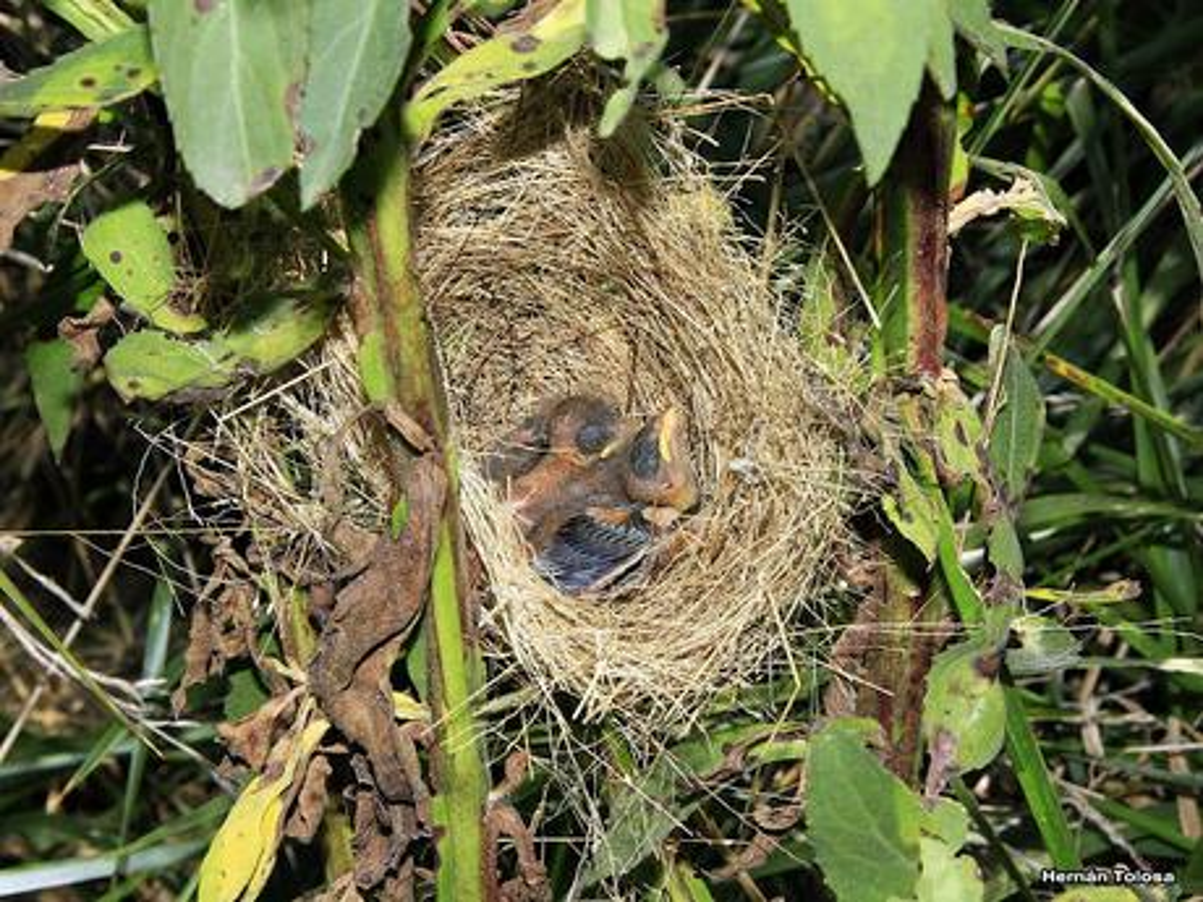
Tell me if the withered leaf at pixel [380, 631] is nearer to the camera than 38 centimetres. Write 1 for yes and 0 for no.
0
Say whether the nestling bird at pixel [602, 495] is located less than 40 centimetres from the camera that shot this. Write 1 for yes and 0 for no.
0
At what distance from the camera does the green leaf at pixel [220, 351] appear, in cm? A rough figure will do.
51 centimetres
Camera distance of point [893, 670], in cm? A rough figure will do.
54 centimetres
